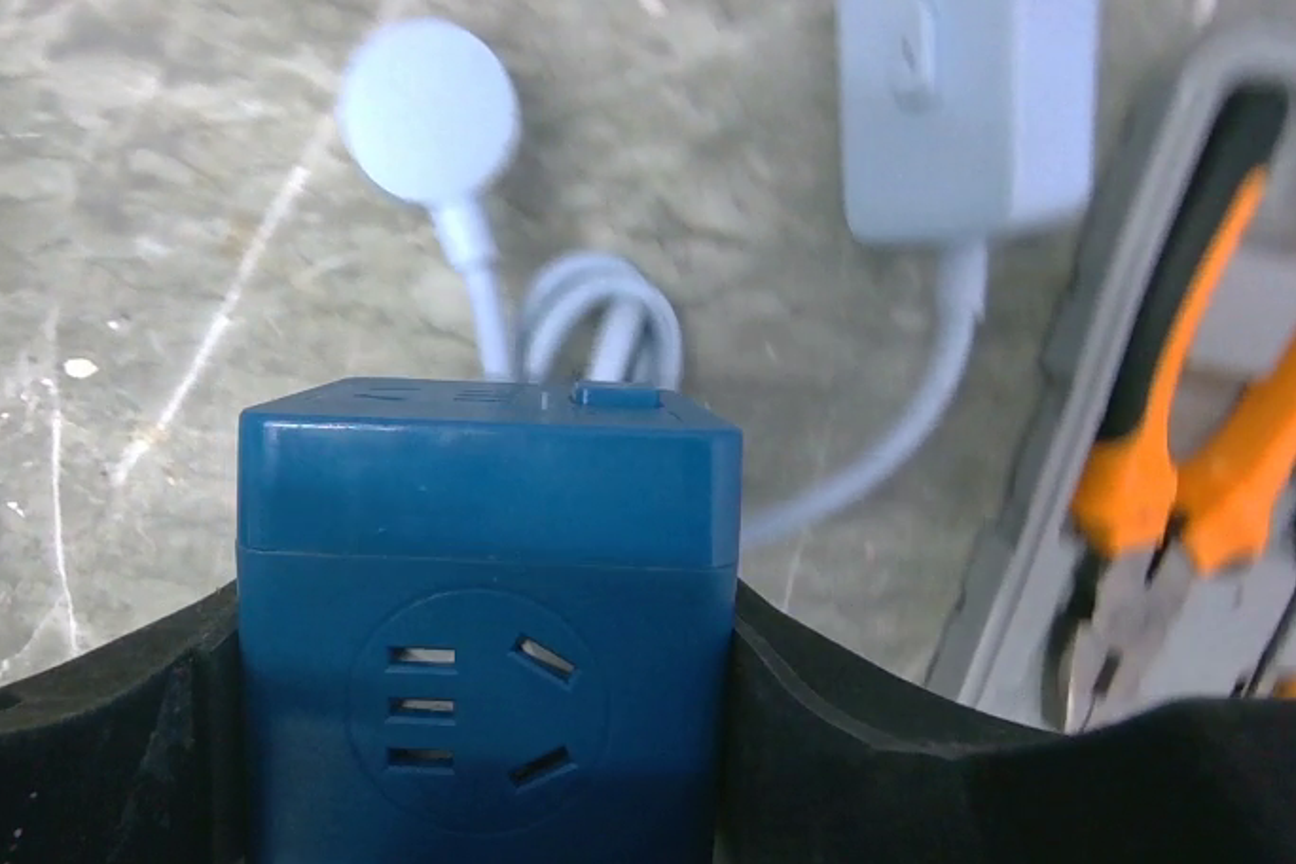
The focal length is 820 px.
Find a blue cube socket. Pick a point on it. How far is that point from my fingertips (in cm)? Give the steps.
Where the fingertips would meet: pixel (498, 554), depth ≈ 14.9 cm
Blue cube socket: pixel (489, 550), depth ≈ 9.1 cm
Forward = object depth - fingertip depth = 9.1 - 14.9 = -5.8 cm
Right of the fingertips ≈ 0.1 cm
Down from the fingertips ≈ -0.8 cm
Distance = √(forward² + right² + down²) = √((-5.8)² + 0.1² + (-0.8)²) = 5.9 cm
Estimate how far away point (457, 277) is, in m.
0.210
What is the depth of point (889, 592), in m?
0.232
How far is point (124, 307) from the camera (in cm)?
21.4
